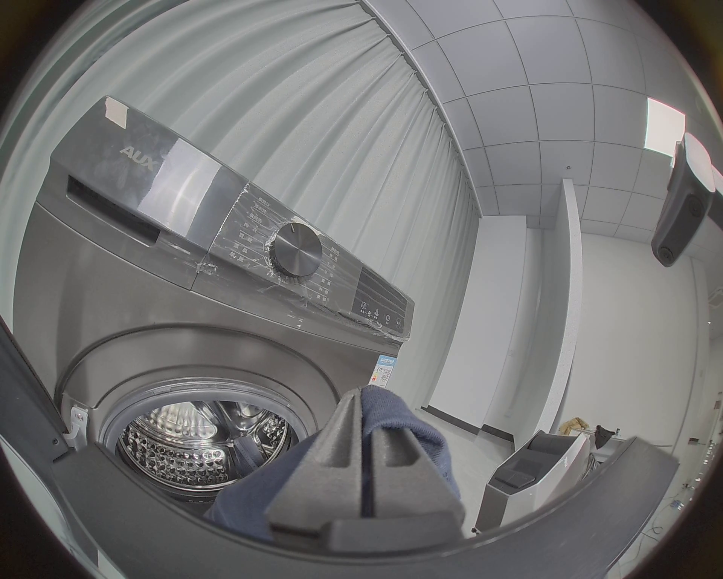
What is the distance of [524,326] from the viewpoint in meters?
2.017

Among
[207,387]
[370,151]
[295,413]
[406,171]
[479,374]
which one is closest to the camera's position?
[207,387]

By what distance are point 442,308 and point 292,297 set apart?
196.4 centimetres

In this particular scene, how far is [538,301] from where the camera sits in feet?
6.604

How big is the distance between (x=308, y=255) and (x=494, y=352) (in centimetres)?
256.2

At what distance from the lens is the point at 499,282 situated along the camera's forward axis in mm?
2249

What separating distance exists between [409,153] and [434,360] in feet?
6.601

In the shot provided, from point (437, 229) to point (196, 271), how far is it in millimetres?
1800

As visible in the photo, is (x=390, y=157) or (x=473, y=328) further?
(x=473, y=328)

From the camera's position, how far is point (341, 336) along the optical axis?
28.9cm

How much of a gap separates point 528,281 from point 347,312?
9.709ft

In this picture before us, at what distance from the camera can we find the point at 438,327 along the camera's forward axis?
76.26 inches

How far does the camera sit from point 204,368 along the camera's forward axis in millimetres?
173

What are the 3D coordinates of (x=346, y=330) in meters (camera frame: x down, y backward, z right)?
(0.063, -0.294, -0.022)

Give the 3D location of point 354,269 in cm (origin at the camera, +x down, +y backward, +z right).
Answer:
(-3.0, -29.5, -0.9)

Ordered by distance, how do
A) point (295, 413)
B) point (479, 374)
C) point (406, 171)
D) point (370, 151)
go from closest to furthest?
point (295, 413) → point (370, 151) → point (406, 171) → point (479, 374)

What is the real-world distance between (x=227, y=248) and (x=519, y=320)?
9.570 ft

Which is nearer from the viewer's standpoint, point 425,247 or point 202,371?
point 202,371

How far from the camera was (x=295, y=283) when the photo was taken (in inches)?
8.66

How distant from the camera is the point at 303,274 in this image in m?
0.212

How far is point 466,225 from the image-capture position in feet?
7.313

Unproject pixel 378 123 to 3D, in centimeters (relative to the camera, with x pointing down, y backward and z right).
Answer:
(-105.9, -102.3, 11.4)

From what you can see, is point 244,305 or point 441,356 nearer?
point 244,305
